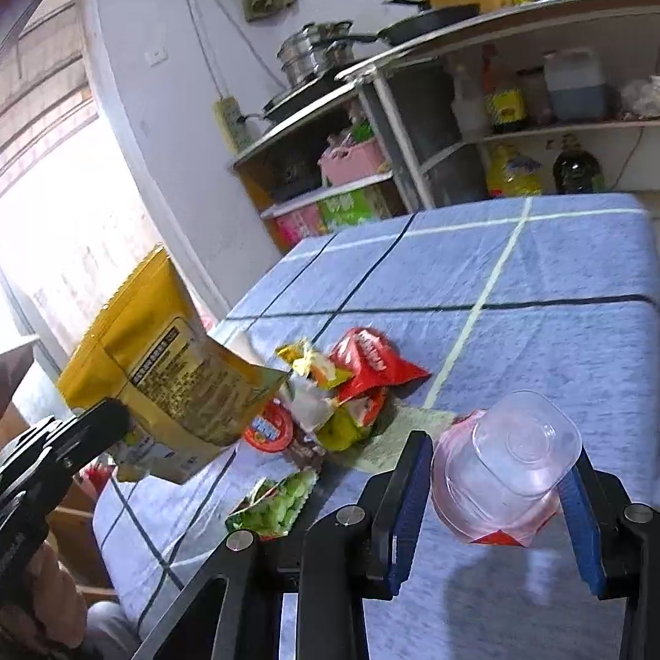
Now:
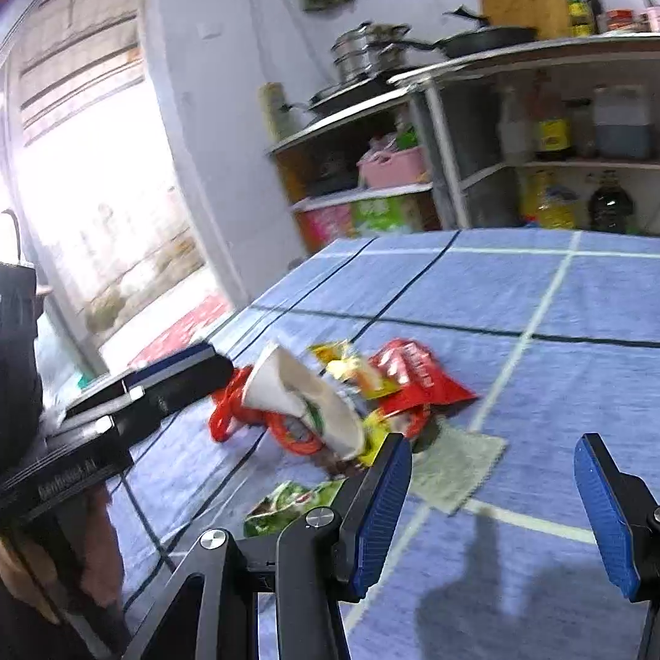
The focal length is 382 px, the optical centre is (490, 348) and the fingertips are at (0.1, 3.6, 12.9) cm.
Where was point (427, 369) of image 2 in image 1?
[380, 353]
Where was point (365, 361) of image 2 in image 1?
[323, 355]
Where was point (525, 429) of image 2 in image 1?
[477, 400]
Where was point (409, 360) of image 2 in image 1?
[362, 347]
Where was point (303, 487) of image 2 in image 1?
[275, 482]
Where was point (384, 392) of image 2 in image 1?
[338, 381]
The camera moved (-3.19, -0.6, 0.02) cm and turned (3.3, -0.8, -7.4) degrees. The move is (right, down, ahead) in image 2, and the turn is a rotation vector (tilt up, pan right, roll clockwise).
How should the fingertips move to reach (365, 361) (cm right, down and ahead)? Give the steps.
In image 1: (323, 355)
Lens distortion: too large to triangulate
Estimated depth ~ 26.1 cm
Right of the camera ~ -8.9 cm
Down from the camera ~ 0.9 cm
From the fingertips = (right, down, depth) - fingertips = (-8.9, 0.9, 26.1) - (0.1, 3.6, 12.9) = (-9.0, -2.7, 13.2) cm
Is that point where the fingertips would close? no
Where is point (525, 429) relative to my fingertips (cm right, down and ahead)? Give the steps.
In image 1: (477, 400)
Lens distortion: small
Corrected for the turn = (477, 400) rotated by (-3.3, 0.8, 7.4) degrees = (474, 421)
Parallax in x = 474 - 525 = -51 px
Pixels from centre = 474 - 490 = -16 px
Depth = (focal length * move right - pixels from centre * move ahead) / parallax = (382 * (-3.19) - (-16) * 0.02) / (-51) = (-1218.58 - (-0.32)) / (-51) = -1218.26 / (-51) = 23.9 cm
Right of the camera ~ 2.3 cm
Down from the camera ~ 5.2 cm
From the fingertips = (right, down, depth) - fingertips = (2.3, 5.2, 23.9) - (0.1, 3.6, 12.9) = (2.2, 1.6, 11.0) cm
Is that point where the fingertips would close? no
